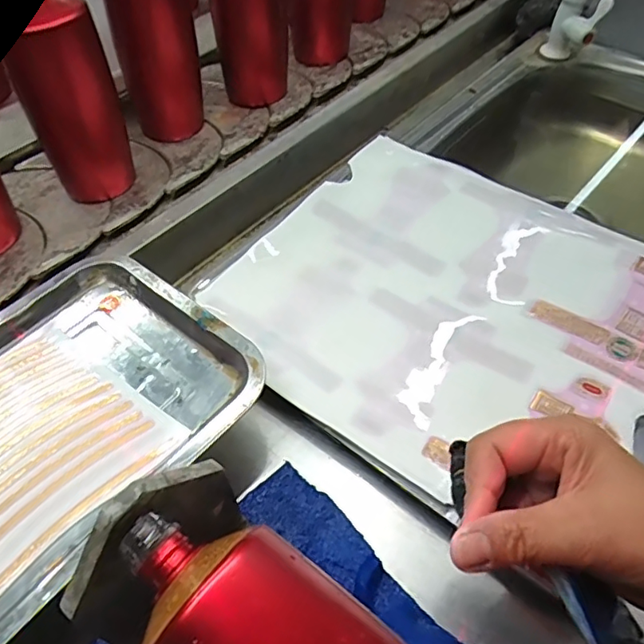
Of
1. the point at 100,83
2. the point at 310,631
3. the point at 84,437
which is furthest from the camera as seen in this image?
the point at 100,83

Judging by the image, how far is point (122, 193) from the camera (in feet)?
1.822

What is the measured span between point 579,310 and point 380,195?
208 millimetres

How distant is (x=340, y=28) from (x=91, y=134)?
382mm

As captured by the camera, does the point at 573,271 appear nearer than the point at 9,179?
Yes

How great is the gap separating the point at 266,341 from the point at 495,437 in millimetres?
216

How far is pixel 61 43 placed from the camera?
1.487ft

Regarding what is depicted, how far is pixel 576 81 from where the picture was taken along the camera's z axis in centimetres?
79.9

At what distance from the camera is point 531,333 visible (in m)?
0.446

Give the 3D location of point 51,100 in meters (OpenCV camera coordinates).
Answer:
(-0.244, -0.200, 0.481)

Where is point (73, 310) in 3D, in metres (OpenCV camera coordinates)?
(-0.196, -0.009, 0.419)

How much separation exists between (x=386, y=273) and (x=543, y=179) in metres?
0.483

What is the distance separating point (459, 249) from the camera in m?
0.502

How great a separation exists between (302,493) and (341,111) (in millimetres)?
443

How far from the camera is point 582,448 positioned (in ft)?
0.826

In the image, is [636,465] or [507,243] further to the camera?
[507,243]

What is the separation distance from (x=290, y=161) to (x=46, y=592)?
1.507 ft

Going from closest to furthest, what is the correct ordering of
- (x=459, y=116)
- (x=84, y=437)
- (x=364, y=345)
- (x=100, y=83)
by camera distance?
(x=84, y=437)
(x=364, y=345)
(x=100, y=83)
(x=459, y=116)

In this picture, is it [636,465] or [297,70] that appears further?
[297,70]

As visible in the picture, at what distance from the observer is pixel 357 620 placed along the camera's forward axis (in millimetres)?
227

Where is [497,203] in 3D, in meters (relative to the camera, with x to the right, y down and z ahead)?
(0.164, -0.112, 0.530)

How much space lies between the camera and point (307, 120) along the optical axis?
62.8 cm

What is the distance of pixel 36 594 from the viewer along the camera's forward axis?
0.906 ft
